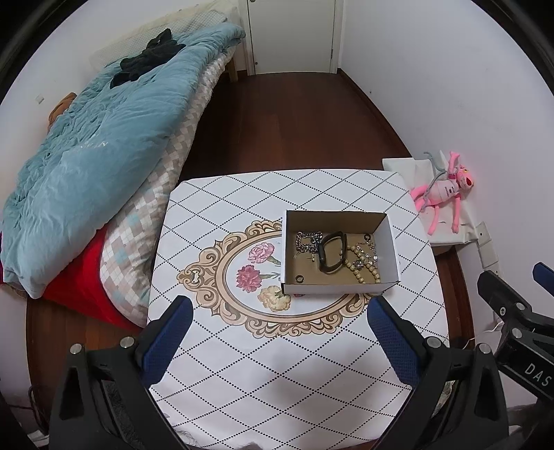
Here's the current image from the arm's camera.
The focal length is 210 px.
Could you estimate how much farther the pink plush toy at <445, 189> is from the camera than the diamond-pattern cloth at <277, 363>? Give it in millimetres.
My estimate is 345 mm.
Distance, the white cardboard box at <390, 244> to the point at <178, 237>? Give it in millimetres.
I get 388 mm.
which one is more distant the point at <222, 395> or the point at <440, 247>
The point at <440, 247> is deeper.
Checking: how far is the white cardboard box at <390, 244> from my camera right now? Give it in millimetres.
It's roughly 305 mm from the lens.
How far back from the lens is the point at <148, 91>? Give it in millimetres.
Maybe 446 mm.
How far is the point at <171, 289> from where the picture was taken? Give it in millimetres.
I'd estimate 343 mm.
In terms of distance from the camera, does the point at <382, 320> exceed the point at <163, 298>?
No
